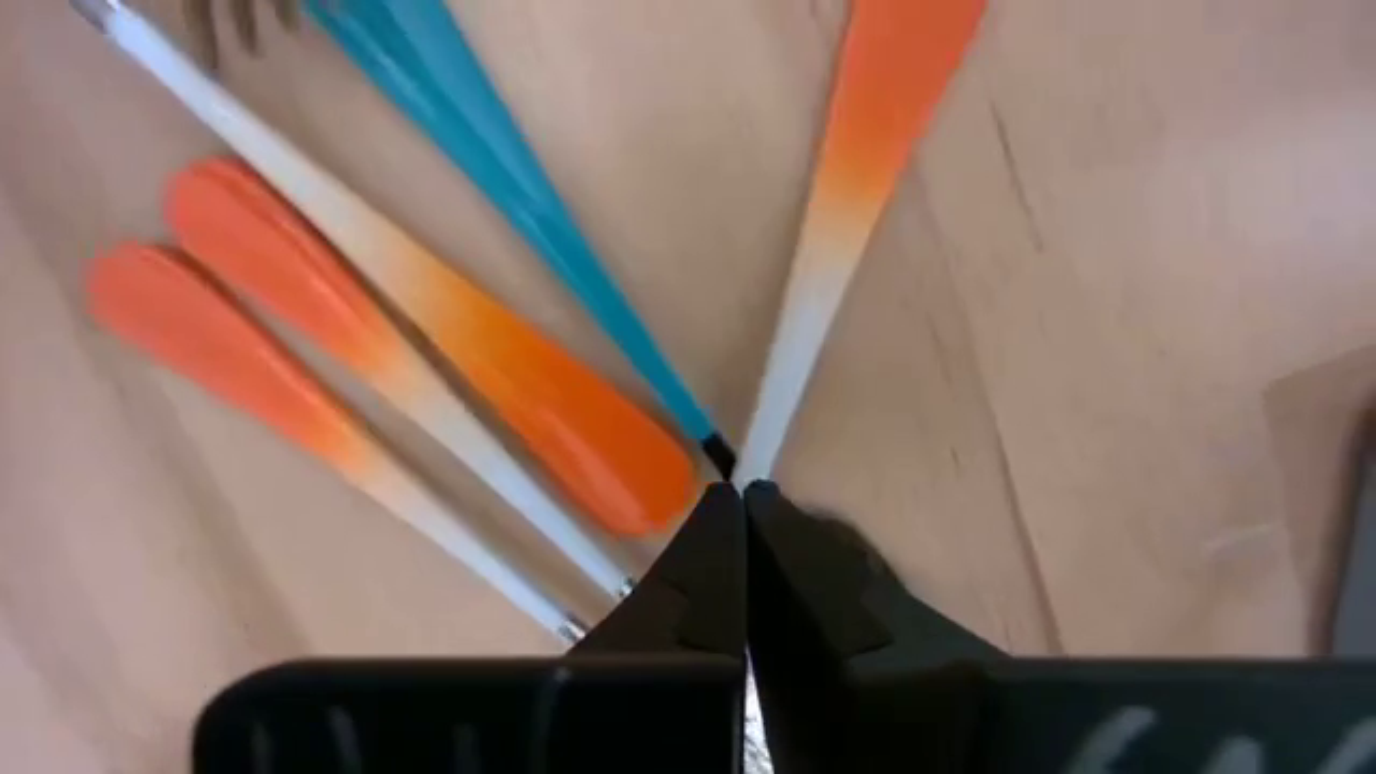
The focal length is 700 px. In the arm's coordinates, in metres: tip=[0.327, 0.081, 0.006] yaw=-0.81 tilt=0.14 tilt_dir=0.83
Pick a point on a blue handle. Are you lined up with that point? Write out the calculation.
Blue handle: at (398, 35)
Going straight down, the gripper lands at: (746, 484)
Offset right in the picture ~ -0.054 m
Offset up in the picture ~ 0.071 m
Picture right, in the arm's axes = (cos(yaw), sin(yaw)) = (cos(-0.81), sin(-0.81)) = (0.689, -0.724)
Picture up, in the arm's axes = (-sin(yaw), cos(yaw)) = (0.724, 0.689)
Move = offset right * picture right + offset up * picture up = -0.054 * (0.689, -0.724) + 0.071 * (0.724, 0.689) = (0.014, 0.088) m
Target = tip + move = (0.327, 0.081) + (0.014, 0.088) = (0.341, 0.169) m
Length of the move = sqrt(0.014**2 + 0.088**2) = 0.089 m
Lined up (within 0.02 m)? 0.089 >= 0.02, so no
